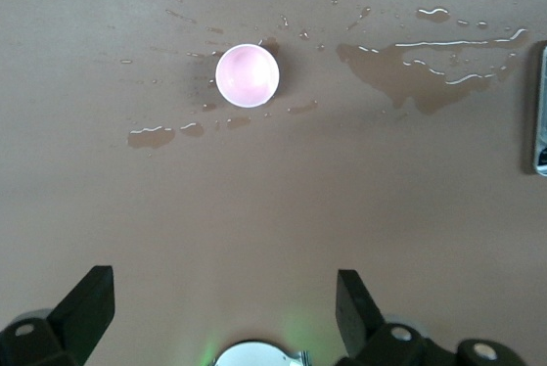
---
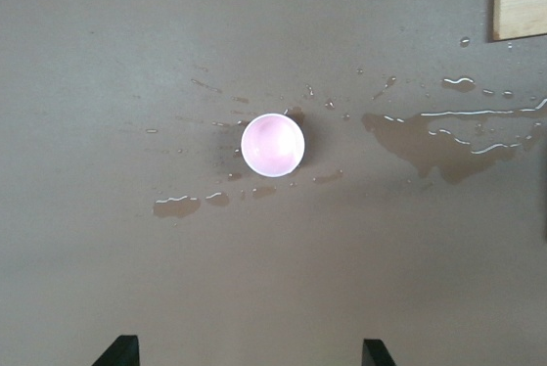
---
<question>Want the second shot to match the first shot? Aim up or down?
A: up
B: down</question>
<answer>B</answer>
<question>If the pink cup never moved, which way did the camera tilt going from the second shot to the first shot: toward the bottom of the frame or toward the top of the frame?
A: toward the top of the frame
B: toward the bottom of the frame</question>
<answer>B</answer>
